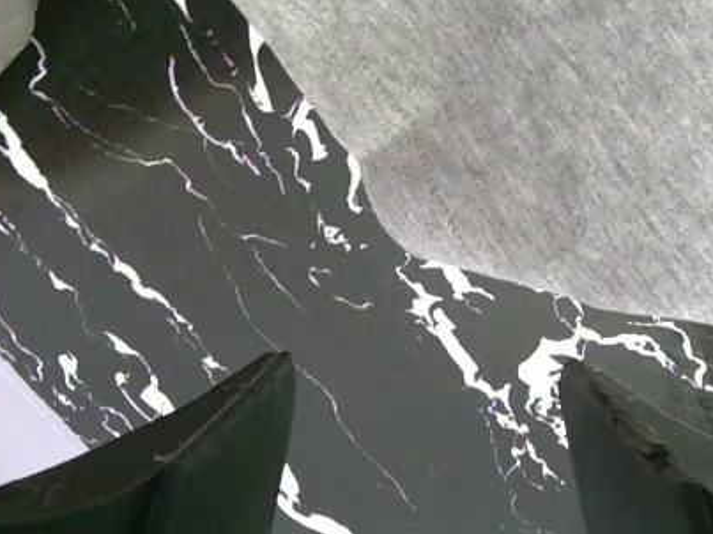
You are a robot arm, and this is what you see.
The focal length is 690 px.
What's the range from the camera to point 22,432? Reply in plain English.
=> 36.1 centimeters.
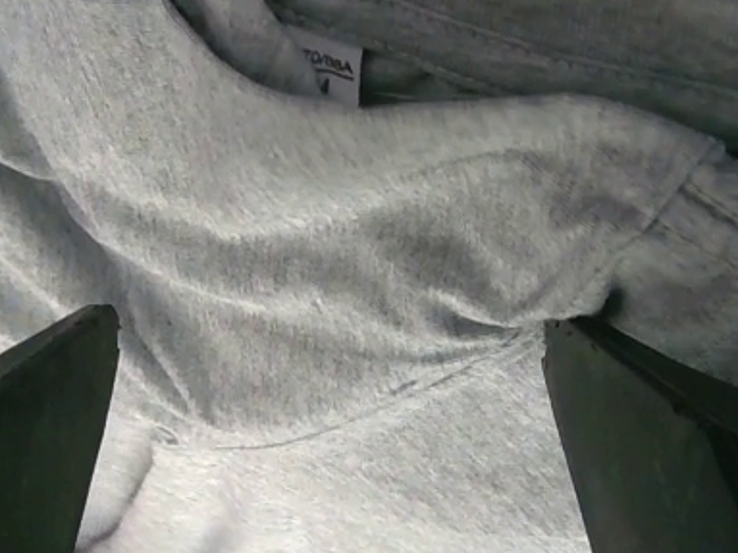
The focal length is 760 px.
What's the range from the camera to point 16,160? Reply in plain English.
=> 18.3 centimeters.
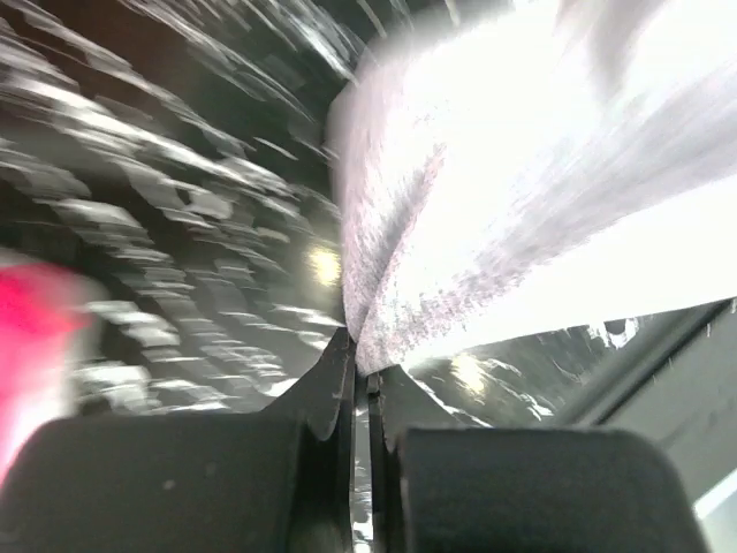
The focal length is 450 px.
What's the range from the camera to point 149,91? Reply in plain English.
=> 30.7 centimeters.
